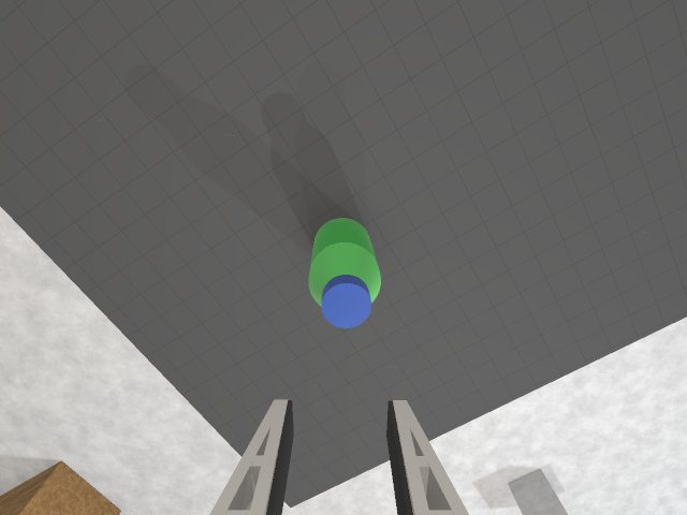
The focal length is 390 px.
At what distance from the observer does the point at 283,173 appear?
1.033 ft

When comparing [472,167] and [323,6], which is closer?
[323,6]

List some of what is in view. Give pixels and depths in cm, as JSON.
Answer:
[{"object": "bottle", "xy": [344, 273], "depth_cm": 24.0}]

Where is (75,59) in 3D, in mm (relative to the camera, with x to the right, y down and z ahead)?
(-196, -145, 283)

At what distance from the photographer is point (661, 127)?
310 millimetres

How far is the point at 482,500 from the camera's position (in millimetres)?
1609

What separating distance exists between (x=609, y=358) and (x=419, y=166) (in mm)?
1453

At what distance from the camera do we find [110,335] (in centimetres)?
129.5

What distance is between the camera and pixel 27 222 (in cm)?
32.4

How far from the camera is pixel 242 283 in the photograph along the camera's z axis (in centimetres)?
34.8

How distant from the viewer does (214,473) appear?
4.985 feet

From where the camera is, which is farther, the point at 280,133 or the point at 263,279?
the point at 263,279

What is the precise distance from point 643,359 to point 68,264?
172.2 cm

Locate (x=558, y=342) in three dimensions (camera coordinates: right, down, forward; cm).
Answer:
(21.1, 8.4, 37.8)

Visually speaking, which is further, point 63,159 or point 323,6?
point 63,159

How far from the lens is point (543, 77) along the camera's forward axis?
0.968 ft

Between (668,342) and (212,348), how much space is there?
162.8 centimetres

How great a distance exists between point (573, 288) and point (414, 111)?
220mm
